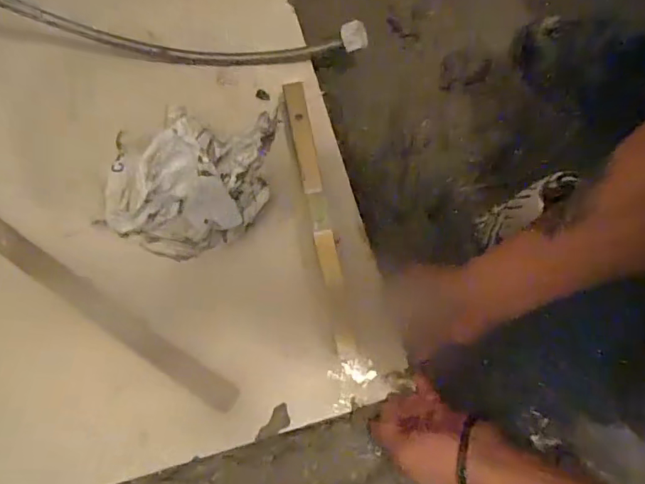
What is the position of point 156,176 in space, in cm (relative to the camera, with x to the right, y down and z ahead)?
(-15.8, -6.1, 46.1)

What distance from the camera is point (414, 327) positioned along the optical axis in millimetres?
549

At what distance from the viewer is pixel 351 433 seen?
511 mm

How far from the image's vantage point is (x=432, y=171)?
1.926 feet

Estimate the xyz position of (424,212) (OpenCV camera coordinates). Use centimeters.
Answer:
(12.2, -3.5, 58.5)

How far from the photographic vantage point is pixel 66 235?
536 mm

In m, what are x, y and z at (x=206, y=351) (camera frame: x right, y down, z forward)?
(-0.121, 0.115, 0.509)

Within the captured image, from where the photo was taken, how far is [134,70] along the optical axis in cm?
60.5

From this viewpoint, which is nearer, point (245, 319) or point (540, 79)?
point (245, 319)

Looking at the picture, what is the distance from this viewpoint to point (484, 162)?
57.6 centimetres

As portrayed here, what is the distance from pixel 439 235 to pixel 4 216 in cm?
49.3

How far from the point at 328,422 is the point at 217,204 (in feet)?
0.83

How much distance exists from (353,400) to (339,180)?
0.25m

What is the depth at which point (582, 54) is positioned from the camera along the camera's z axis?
1.837 feet

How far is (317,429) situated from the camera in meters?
0.51

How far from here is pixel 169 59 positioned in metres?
0.56

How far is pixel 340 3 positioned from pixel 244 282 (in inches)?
14.96

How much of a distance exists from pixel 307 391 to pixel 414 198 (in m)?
0.26

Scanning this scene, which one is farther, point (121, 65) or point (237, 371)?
point (121, 65)

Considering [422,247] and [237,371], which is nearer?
[237,371]

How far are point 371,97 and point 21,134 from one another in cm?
42.8
